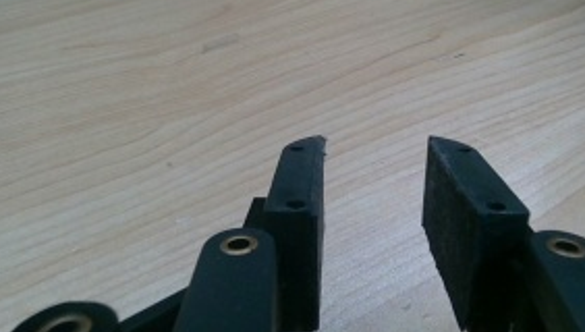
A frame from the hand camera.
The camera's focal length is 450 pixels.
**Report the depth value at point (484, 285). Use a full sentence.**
The z-distance from the camera to point (484, 285) is 7.9 cm.

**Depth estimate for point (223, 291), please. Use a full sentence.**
The range from the camera to point (223, 291) is 6.6 cm.

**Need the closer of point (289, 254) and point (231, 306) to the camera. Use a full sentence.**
Between point (289, 254) and point (231, 306), the one closer to the camera is point (231, 306).

